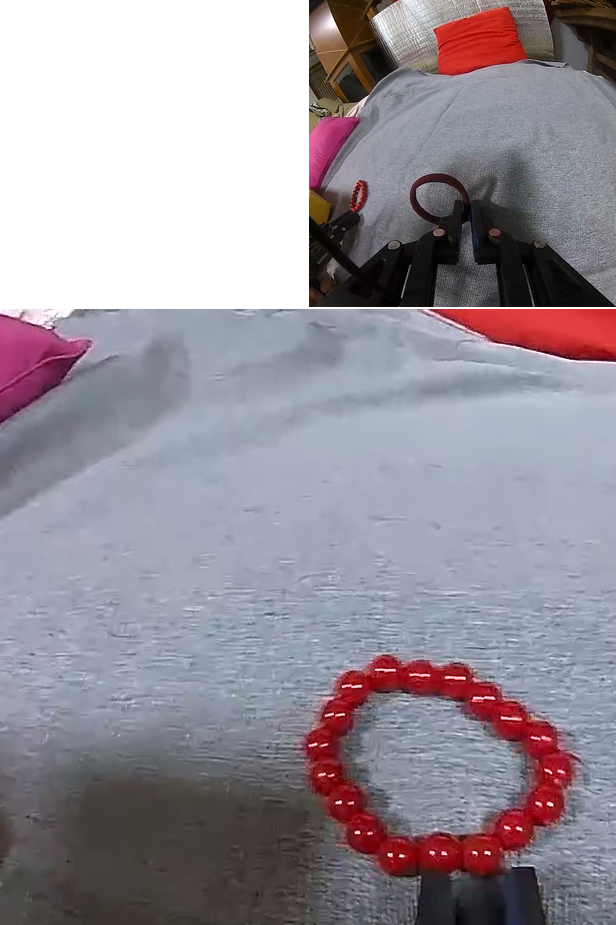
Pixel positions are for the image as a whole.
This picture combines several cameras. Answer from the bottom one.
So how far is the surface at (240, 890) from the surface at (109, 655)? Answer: 92mm
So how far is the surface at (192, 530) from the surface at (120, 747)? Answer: 104mm
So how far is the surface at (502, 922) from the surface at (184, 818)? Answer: 78mm
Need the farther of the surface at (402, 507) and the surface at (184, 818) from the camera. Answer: The surface at (402, 507)
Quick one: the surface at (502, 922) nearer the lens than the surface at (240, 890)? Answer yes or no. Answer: Yes
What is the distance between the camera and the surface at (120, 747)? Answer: 158mm
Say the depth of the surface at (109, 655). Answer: 187mm
